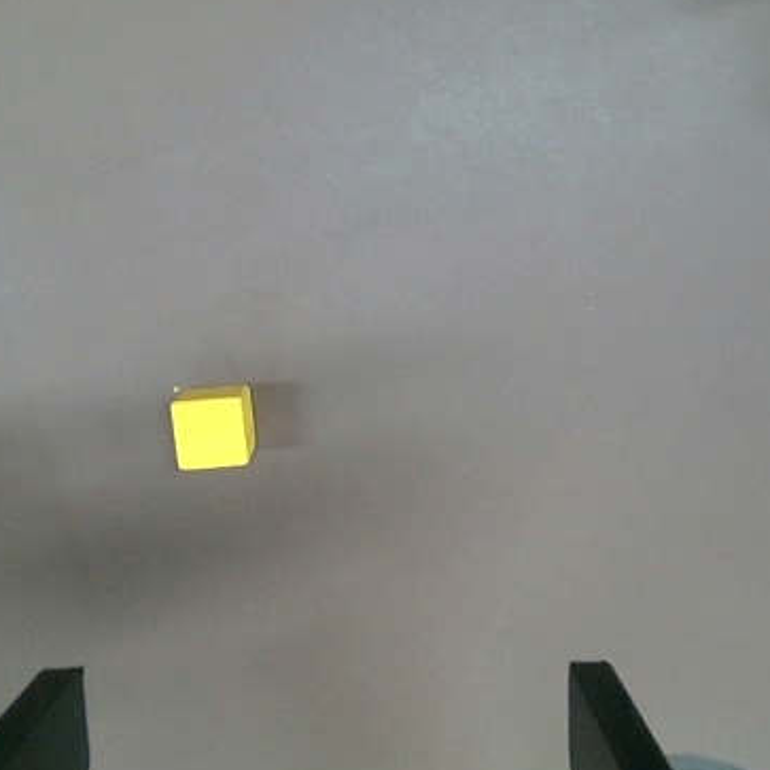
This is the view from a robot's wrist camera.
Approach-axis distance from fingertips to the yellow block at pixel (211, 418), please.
around 395 mm

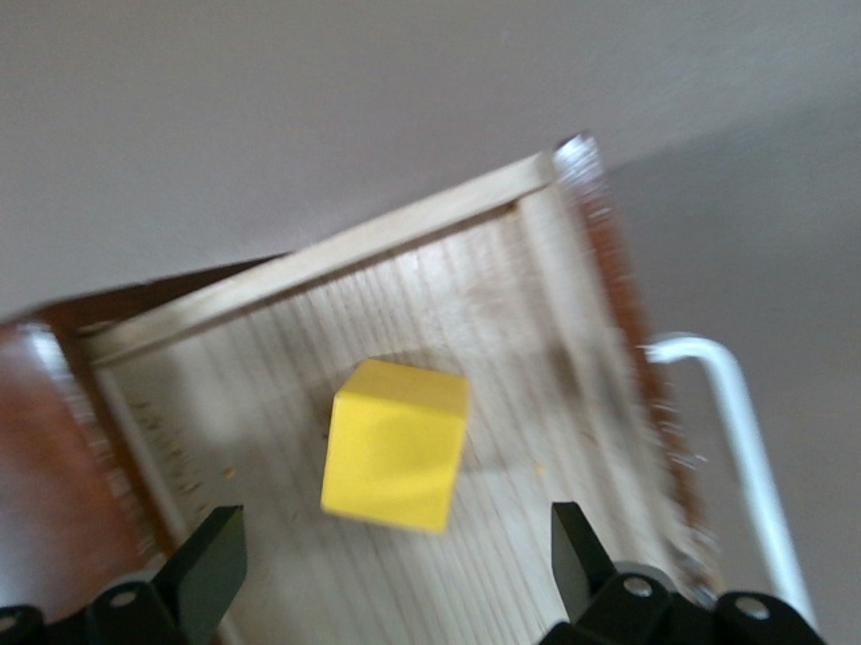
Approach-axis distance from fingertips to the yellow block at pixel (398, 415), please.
around 32 mm

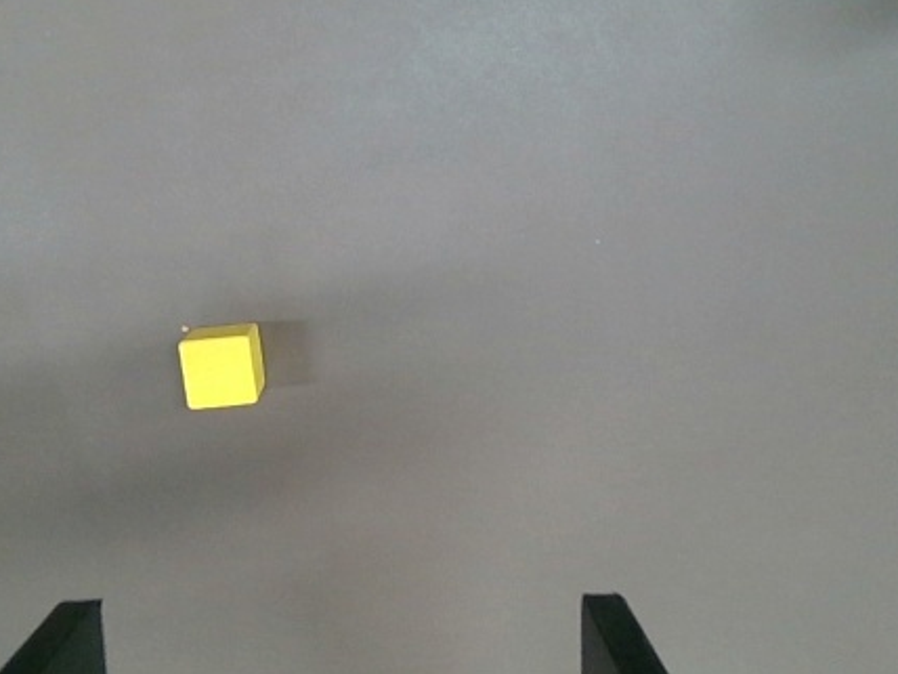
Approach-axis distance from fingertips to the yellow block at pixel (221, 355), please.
around 390 mm

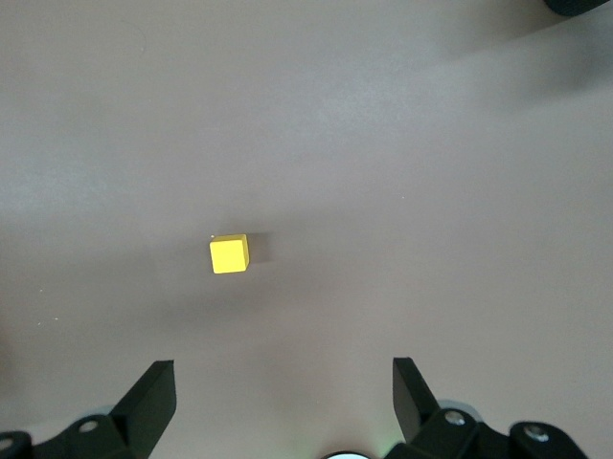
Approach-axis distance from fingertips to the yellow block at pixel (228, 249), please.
around 384 mm

